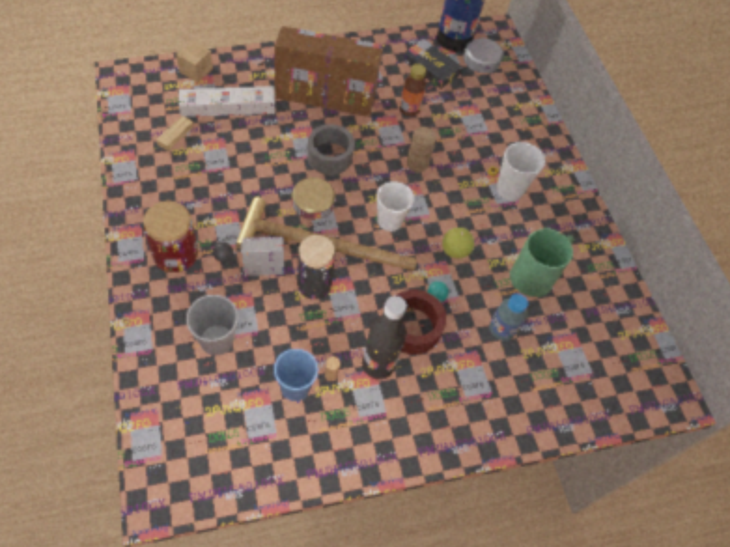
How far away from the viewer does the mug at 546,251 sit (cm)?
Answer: 136
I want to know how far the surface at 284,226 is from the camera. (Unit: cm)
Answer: 136
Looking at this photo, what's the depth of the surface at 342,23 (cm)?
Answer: 274
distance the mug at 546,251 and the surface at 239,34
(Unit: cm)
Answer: 177
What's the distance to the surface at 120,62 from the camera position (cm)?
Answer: 156
